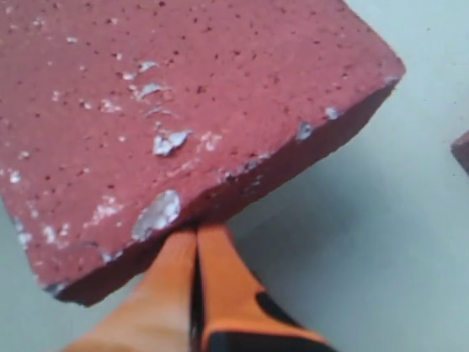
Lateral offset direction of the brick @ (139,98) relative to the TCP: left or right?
left

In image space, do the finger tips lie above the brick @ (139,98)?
no

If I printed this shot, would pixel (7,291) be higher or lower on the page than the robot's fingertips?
lower

